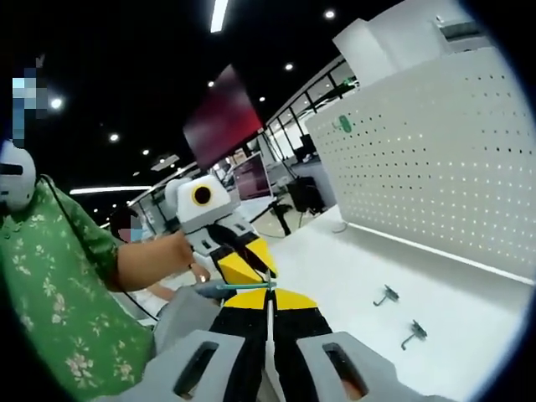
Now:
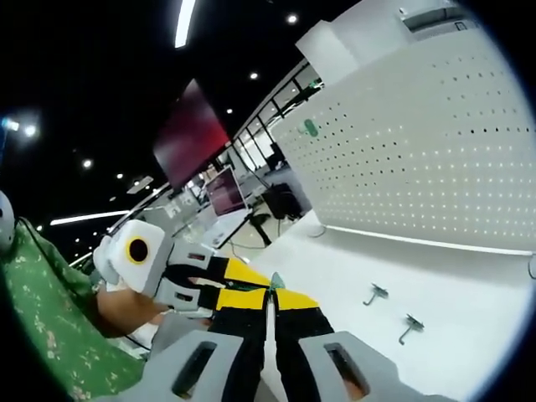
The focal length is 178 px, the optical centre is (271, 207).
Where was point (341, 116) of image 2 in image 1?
[375, 116]
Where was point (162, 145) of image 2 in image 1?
[194, 126]
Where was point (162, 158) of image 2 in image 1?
[192, 139]
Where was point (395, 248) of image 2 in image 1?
[411, 254]
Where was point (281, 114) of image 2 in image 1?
[314, 108]
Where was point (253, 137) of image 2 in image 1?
[283, 128]
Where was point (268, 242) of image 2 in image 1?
[288, 232]
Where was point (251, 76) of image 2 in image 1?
[286, 67]
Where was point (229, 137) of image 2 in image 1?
[262, 124]
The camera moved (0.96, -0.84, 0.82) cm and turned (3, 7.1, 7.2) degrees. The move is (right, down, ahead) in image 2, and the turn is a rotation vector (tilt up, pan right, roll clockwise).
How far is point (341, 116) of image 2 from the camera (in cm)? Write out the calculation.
Same point in image 1: (375, 116)
Lens distortion: too large to triangulate
Depth by eye ≈ 29.5 cm
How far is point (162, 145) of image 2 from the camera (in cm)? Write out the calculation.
Same point in image 1: (194, 126)
Lens distortion: too large to triangulate
Depth by eye ≈ 83.2 cm
